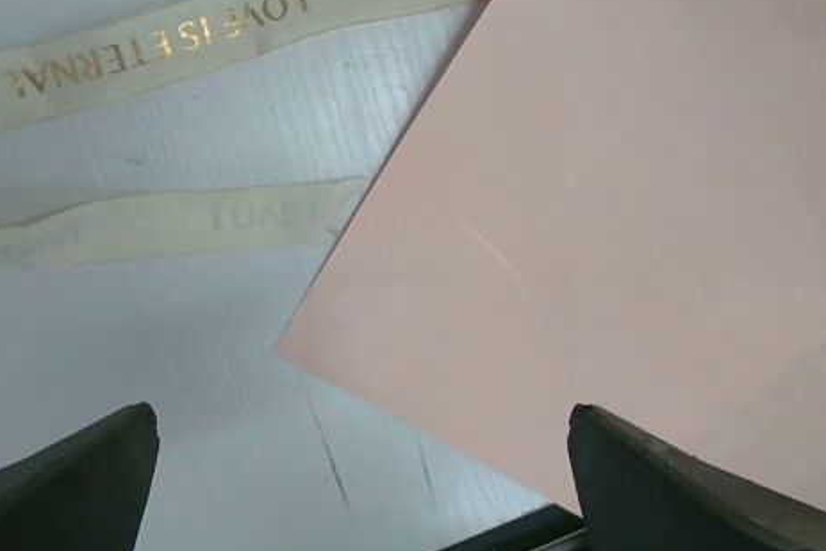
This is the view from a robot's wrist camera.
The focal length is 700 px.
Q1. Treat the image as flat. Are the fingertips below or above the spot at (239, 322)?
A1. below

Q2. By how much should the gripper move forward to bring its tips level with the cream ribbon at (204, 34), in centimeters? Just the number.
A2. 16.4

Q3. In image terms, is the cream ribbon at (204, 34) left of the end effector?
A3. yep

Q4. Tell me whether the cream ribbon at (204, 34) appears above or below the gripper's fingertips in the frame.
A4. above

